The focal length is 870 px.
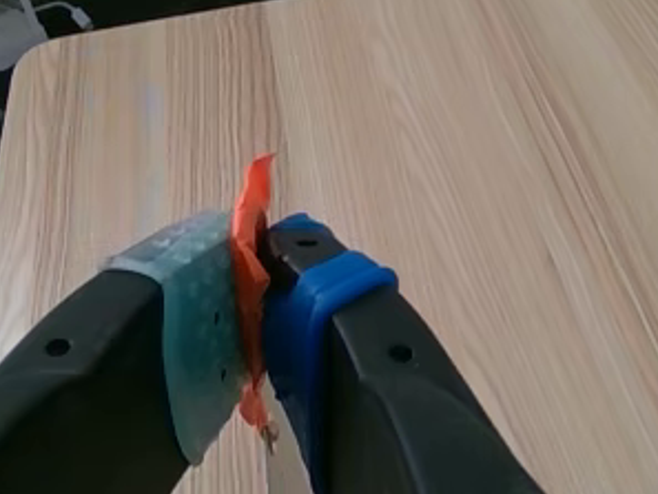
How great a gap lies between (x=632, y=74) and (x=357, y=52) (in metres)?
0.198

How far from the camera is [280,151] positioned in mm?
587

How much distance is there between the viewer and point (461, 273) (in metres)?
0.505

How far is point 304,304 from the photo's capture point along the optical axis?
103mm

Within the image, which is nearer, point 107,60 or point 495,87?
point 495,87

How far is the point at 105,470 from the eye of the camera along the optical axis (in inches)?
3.58

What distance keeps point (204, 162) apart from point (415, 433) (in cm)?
52.3

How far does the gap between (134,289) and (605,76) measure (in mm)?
559

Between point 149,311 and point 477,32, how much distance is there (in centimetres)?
58.8

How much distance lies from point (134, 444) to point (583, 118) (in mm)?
525

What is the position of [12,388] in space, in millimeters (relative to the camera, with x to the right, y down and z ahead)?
(-30, 13, 81)

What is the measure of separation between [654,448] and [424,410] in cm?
38.2

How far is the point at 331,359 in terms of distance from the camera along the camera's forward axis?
0.331 ft

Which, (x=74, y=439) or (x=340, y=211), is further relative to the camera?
(x=340, y=211)

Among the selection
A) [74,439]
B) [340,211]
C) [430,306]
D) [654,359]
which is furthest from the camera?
[340,211]

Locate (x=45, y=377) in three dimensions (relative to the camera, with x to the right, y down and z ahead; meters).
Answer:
(-0.027, 0.012, 0.083)

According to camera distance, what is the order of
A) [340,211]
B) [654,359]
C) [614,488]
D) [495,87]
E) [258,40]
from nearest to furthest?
1. [614,488]
2. [654,359]
3. [340,211]
4. [495,87]
5. [258,40]

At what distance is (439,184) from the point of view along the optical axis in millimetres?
552

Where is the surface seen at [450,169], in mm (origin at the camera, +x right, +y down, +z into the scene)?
(79, -50, 559)

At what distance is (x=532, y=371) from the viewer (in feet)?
1.503

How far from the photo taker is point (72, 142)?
61.5 cm

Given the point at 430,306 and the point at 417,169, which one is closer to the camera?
the point at 430,306

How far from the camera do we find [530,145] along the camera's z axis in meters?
0.565
